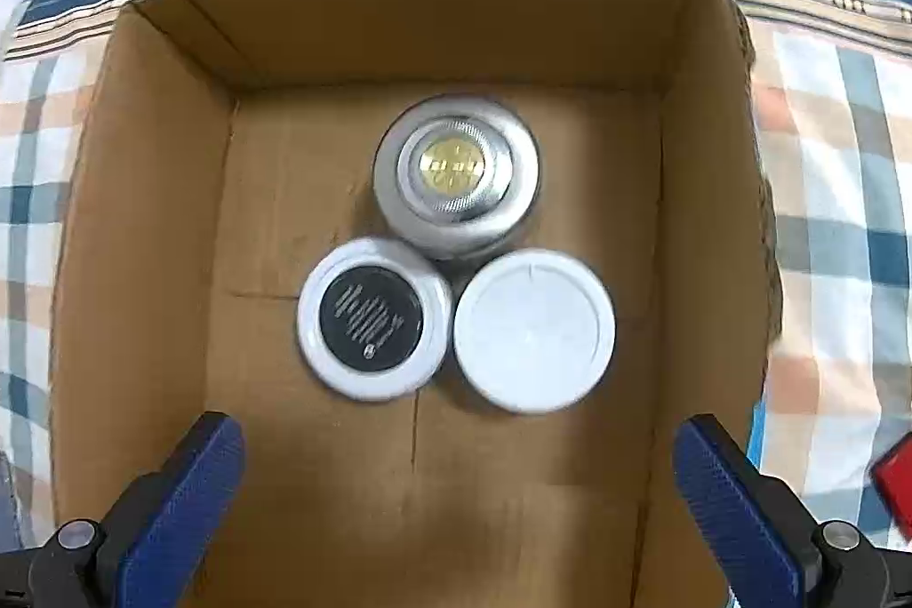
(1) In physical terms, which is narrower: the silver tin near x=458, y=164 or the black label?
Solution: black label
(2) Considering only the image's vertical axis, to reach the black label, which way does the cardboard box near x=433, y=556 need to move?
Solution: up
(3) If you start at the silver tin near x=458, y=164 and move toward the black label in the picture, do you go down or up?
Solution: down
